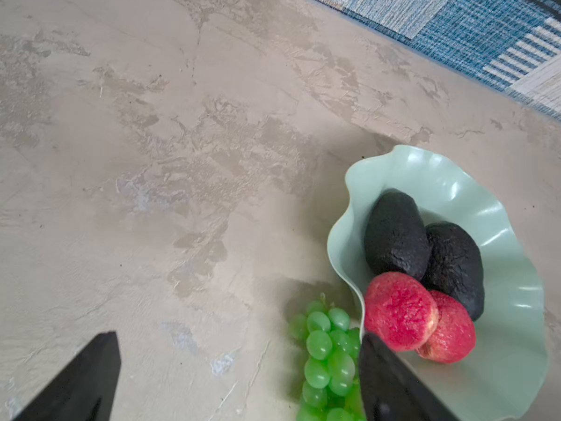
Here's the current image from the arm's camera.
> left/right + up/down from the gripper axis to the mint-green fruit bowl located at <489, 387>
Correction is 21.7 cm right and 18.5 cm down.
> Would lining up on the dark avocado located at <395, 243> mean heading right? (yes/no)
yes
